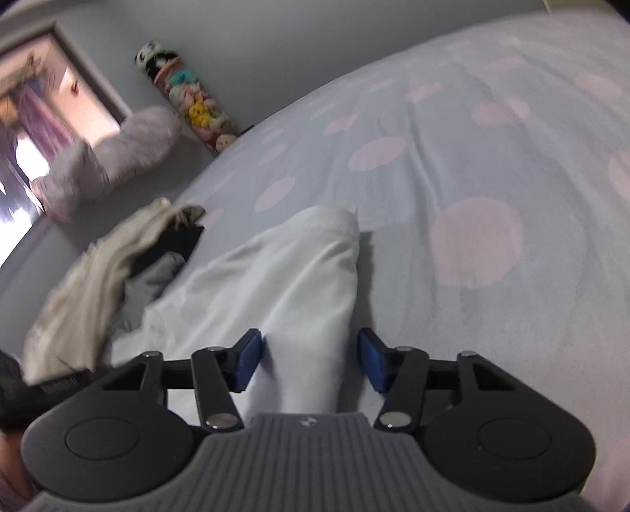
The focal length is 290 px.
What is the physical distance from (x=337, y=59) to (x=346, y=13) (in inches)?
12.05

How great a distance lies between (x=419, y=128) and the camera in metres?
0.262

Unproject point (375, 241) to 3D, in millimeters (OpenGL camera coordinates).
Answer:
(42, 18, -195)

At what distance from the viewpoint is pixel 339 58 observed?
1423 mm

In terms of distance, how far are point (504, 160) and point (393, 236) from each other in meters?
0.099

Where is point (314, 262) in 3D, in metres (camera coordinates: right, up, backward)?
(0.001, 0.003, -0.160)

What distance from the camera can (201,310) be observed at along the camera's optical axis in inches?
8.25

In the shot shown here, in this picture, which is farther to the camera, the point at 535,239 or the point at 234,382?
the point at 535,239

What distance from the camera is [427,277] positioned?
151 mm

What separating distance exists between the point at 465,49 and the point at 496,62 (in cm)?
18.5

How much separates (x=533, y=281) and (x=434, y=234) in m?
0.071

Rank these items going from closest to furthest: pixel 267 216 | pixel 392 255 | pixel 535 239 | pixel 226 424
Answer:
pixel 226 424 → pixel 535 239 → pixel 392 255 → pixel 267 216

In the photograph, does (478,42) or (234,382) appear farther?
(478,42)

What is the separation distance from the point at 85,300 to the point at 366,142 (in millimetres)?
438

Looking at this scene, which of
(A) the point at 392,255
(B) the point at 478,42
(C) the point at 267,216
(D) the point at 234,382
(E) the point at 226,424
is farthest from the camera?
(B) the point at 478,42

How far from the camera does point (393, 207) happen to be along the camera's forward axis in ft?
0.678

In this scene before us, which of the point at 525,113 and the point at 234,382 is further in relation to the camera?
the point at 525,113

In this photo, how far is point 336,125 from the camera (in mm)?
423

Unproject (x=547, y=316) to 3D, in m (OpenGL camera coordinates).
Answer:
(0.098, -0.020, -0.093)

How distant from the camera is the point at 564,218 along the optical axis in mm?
111

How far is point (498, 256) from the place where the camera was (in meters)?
0.128

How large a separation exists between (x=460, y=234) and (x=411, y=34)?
1.757m

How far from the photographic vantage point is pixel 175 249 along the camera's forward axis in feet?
1.395
